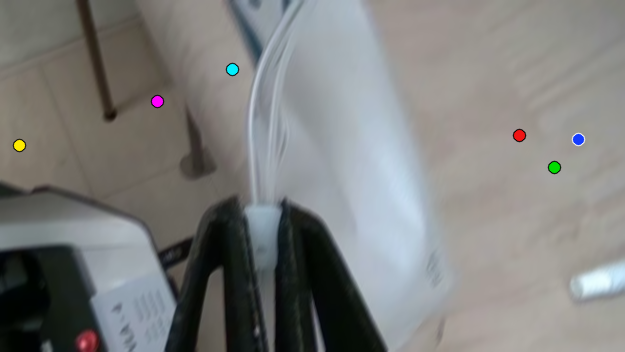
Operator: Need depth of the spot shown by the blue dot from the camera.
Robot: The spot shown by the blue dot has a depth from the camera of 30.3 cm.
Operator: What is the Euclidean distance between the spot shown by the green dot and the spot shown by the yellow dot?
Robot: The spot shown by the green dot and the spot shown by the yellow dot sit about 101.9 cm from each other.
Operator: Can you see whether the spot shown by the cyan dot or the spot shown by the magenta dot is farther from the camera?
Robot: Of the spot shown by the cyan dot and the spot shown by the magenta dot, the more remote from the camera is the spot shown by the magenta dot.
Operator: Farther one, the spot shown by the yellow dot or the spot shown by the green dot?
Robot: For the spot shown by the yellow dot versus the spot shown by the green dot, the deeper object is the spot shown by the yellow dot.
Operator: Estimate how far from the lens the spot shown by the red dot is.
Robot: The spot shown by the red dot has a depth from the camera of 30.1 cm.
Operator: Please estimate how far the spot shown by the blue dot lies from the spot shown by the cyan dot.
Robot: The spot shown by the blue dot and the spot shown by the cyan dot are 16.3 cm apart.
